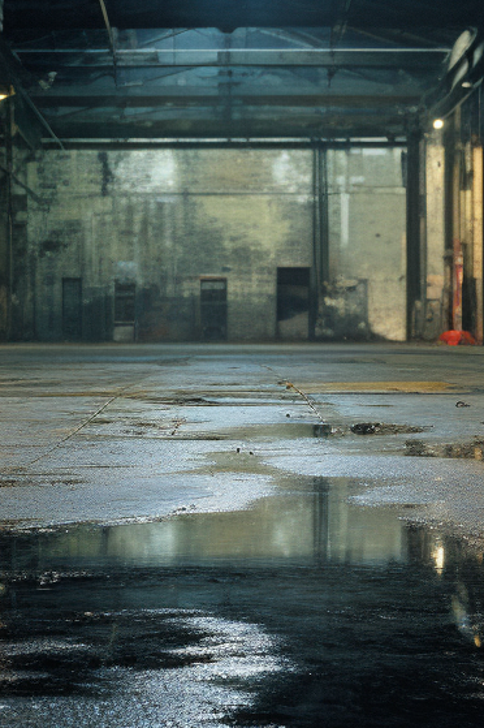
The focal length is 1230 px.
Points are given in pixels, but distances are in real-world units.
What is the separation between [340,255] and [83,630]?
1270 inches

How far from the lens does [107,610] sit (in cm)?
191

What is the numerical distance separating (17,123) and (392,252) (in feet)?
35.7

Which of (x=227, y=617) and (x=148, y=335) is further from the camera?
(x=148, y=335)

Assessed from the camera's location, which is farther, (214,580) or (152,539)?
(152,539)

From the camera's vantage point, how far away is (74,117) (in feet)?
106

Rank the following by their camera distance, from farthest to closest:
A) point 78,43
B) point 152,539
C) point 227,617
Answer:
point 78,43 → point 152,539 → point 227,617

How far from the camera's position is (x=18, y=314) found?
3297 cm

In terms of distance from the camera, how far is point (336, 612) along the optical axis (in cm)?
189

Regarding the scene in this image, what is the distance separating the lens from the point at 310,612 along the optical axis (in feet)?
6.18

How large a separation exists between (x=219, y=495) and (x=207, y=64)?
28.0m

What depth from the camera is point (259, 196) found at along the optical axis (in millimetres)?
33567

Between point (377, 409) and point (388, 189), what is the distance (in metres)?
28.0

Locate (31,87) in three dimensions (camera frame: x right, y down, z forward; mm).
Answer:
(-5350, -7025, 30863)

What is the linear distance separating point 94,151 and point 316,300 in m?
7.34

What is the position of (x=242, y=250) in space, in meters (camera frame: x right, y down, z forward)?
(0.01, -3.13, 33.75)

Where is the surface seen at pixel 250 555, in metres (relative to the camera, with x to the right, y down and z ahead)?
(0.02, 0.36, 2.36)

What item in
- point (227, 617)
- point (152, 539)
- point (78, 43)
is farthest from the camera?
point (78, 43)

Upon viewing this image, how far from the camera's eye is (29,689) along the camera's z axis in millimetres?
1471

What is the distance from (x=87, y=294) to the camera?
3366 centimetres

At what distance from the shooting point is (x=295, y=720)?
1.33 metres

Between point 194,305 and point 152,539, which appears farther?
point 194,305

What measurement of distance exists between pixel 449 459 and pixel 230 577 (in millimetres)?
2080
